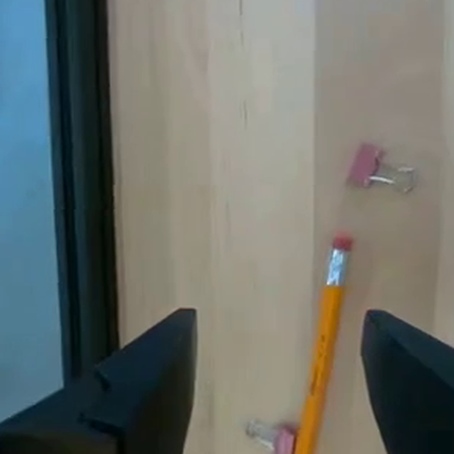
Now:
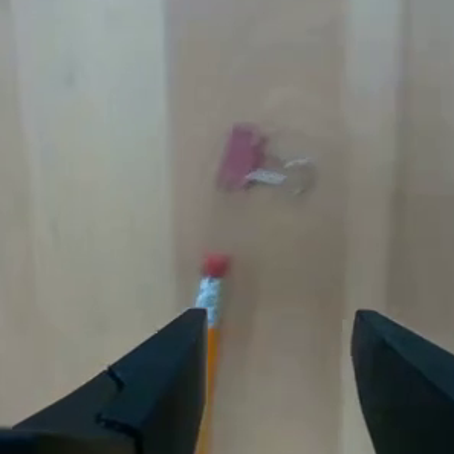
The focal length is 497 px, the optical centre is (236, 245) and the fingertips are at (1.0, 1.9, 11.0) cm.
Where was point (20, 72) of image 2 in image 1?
[212, 109]
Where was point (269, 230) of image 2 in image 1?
[384, 217]
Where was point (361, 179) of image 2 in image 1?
out of view
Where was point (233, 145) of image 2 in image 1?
[359, 156]
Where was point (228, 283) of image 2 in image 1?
[353, 255]
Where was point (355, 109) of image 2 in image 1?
[450, 130]
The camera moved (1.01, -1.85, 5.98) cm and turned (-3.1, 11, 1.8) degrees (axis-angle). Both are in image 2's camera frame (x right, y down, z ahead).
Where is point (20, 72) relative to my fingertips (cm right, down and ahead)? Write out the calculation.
Match in image 1: (212, 109)
Lens distortion: small
Corrected for the turn = (212, 109) rotated by (3.1, -11, -1.8) degrees = (108, 77)
Parallax in x = 108 − 20 = 88 px
Pixels from centre = 108 − 236 = -128 px
Depth = (focal length × move right − pixels from centre × move ahead) ÷ parallax = (497 × 1.01 − (-128) × 5.98) ÷ 88 = (501.97 − (-765.44)) ÷ 88 = 1267.41 ÷ 88 = 14.4 cm
Right of the camera = (x − centre x) × depth ÷ focal length = (20 − 236) × 14.4 ÷ 497 = -6.3 cm
Down from the camera = (y − centre y) × depth ÷ focal length = (72 − 245) × 14.4 ÷ 497 = -5.0 cm
Offset = (right, down, depth) − fingertips = (-6.3, -5.0, 14.4) − (1.0, 1.9, 11.0) = (-7.3, -6.9, 3.4) cm
Between the fingers? no
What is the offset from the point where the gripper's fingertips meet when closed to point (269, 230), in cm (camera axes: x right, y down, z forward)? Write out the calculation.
Match in image 1: (384, 217)
Lens distortion: small
Corrected for the turn = (384, 217) rotated by (3.1, -11, -1.8) degrees = (284, 188)
Parallax in y = 188 − 230 = -42 px
Pixels from centre = 188 − 245 = -57 px
Depth = (focal length × move down − pixels from centre × move ahead) ÷ parallax = (497 × (-1.85) − (-57) × 5.98) ÷ (-42) = (-919.45 − (-340.86)) ÷ (-42) = -578.59 ÷ (-42) = 13.8 cm
Right of the camera = (x − centre x) × depth ÷ focal length = (269 − 236) × 13.8 ÷ 497 = 0.9 cm
Down from the camera = (y − centre y) × depth ÷ focal length = (230 − 245) × 13.8 ÷ 497 = -0.4 cm
Offset = (right, down, depth) − fingertips = (0.9, -0.4, 13.8) − (1.0, 1.9, 11.0) = (-0.1, -2.3, 2.8) cm
Between the fingers? no
